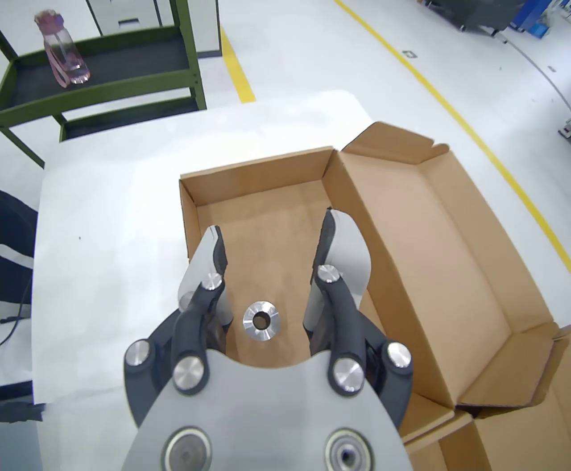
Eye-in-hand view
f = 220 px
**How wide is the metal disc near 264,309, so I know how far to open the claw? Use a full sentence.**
Measured across, the metal disc near 264,309 comes to 4.4 cm.

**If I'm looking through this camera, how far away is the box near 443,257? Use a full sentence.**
Measured from the camera, the box near 443,257 is 27.9 cm away.

